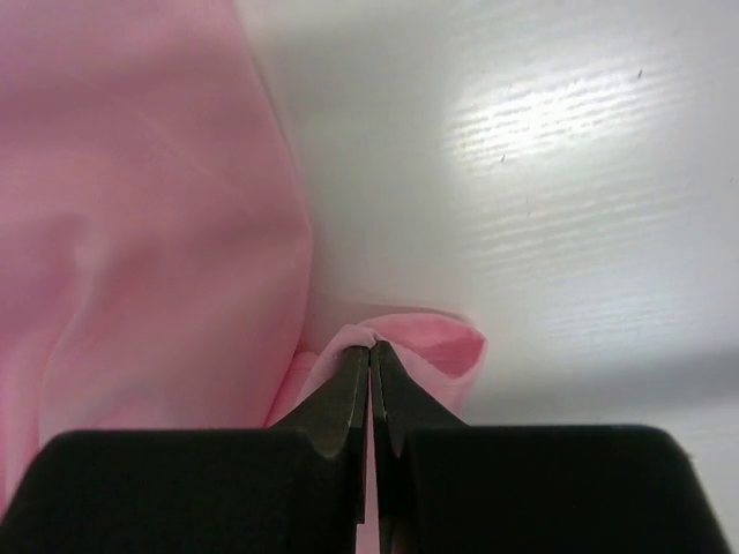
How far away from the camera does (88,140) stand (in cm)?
16.2

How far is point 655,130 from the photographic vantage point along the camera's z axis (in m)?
0.151

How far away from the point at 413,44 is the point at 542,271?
91mm

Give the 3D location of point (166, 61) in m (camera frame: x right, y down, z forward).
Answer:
(-0.070, -0.074, 0.150)

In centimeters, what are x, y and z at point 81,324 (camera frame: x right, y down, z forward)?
(-12.0, 1.7, 18.2)

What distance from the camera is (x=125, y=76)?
15.3 cm

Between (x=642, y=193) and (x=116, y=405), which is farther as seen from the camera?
(x=116, y=405)

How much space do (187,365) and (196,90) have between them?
0.103m

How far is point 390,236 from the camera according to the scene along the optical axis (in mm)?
168

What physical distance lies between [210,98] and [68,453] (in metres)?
0.147

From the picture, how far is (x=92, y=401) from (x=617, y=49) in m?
0.237

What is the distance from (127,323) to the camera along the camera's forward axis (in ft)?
0.593

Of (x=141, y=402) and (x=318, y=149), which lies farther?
(x=141, y=402)

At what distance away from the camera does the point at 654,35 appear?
0.142 metres

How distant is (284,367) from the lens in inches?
7.19

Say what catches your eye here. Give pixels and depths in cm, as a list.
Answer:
- t-shirt (150, 231): 16.9 cm

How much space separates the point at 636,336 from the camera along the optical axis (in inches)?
6.87
